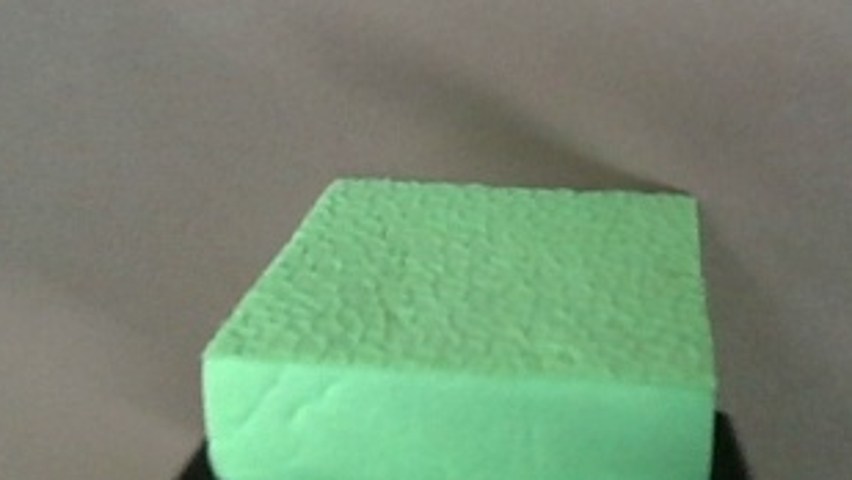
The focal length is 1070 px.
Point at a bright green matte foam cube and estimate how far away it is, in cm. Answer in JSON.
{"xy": [459, 393], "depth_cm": 12.6}
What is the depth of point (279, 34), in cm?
17.5
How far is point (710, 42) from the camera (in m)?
0.17
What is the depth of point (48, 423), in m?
0.20
